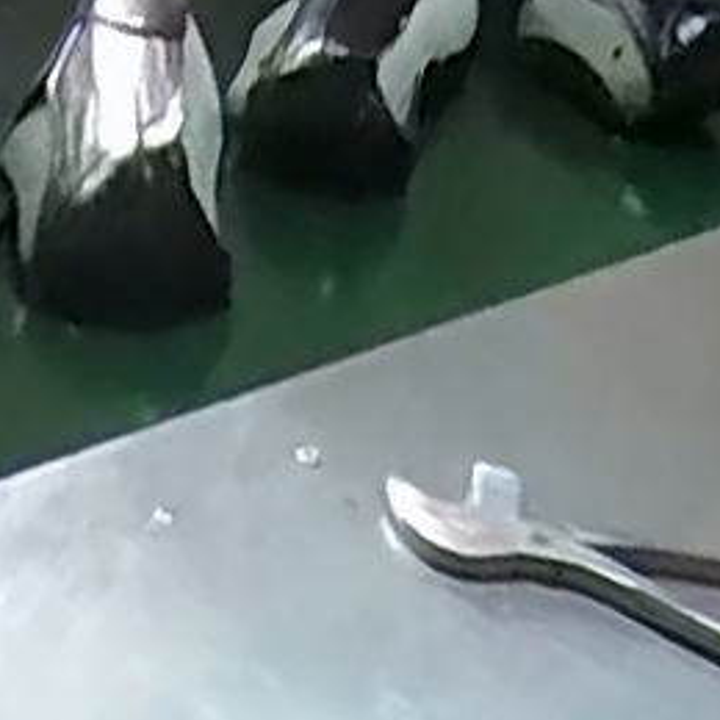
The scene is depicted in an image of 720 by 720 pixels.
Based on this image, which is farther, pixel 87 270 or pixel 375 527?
pixel 87 270

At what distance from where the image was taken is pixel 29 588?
21.02 inches

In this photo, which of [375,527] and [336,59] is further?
[336,59]

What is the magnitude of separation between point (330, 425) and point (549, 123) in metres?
0.330

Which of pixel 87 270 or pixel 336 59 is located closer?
pixel 87 270

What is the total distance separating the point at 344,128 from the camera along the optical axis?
79.6 cm

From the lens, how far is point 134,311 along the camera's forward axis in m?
0.707

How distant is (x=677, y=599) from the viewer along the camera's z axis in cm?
56.4

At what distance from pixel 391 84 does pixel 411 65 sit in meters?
0.017

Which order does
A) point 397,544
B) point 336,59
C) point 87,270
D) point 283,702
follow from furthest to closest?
point 336,59, point 87,270, point 397,544, point 283,702

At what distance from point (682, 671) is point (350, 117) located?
1.108 ft

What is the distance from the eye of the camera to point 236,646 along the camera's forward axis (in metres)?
0.538

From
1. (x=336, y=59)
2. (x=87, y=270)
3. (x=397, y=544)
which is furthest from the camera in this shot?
(x=336, y=59)

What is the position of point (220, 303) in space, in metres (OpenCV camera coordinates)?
(-0.058, -0.024, 0.700)

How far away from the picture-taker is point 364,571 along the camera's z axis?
572 mm

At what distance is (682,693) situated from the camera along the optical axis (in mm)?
551

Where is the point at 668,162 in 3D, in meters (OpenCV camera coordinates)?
(0.162, -0.104, 0.876)

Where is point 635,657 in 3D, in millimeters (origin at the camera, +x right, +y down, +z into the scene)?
(90, 97, 557)

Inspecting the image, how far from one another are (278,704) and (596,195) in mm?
456

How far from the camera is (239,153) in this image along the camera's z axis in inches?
32.62

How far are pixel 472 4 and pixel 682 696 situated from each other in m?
0.464

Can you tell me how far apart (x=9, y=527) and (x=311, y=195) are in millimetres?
318

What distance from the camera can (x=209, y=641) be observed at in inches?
21.10
